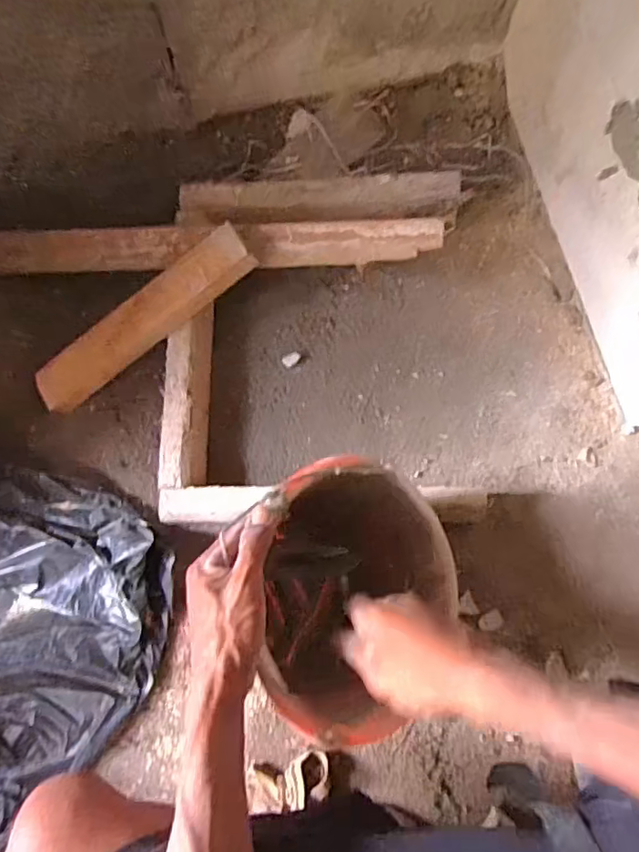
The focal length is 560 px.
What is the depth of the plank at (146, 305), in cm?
69.6
